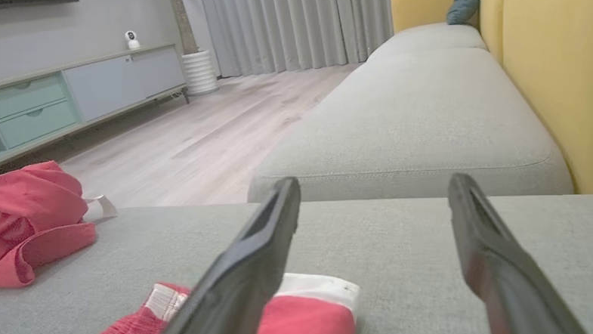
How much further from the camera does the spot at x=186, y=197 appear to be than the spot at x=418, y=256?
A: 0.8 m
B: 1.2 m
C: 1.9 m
B
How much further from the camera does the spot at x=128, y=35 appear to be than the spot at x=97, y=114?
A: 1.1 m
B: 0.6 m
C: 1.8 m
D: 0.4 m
B
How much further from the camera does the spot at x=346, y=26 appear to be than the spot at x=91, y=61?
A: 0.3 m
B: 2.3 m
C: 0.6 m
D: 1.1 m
D
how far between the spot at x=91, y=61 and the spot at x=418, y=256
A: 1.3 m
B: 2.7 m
B
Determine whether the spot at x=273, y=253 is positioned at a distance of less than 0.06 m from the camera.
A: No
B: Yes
A
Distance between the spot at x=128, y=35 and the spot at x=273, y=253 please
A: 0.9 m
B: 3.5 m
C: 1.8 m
B
